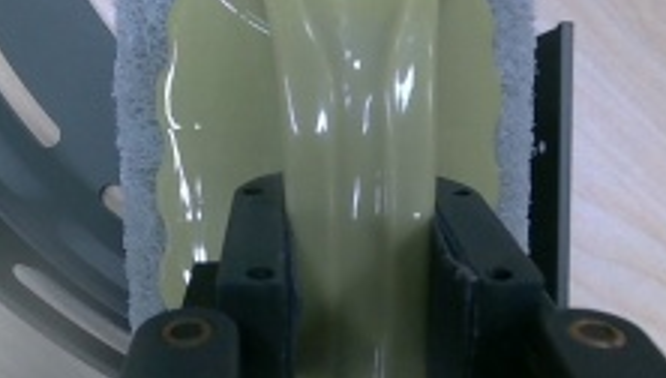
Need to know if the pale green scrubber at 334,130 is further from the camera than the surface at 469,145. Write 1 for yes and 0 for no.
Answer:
0
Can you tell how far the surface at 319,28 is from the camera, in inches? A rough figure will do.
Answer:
4 in.
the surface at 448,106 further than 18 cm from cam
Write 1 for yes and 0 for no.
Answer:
0
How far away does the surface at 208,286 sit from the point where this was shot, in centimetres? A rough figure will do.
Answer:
9 cm.
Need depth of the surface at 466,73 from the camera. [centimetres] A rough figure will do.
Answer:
12 cm.
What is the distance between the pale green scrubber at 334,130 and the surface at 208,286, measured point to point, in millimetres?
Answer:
27 mm.
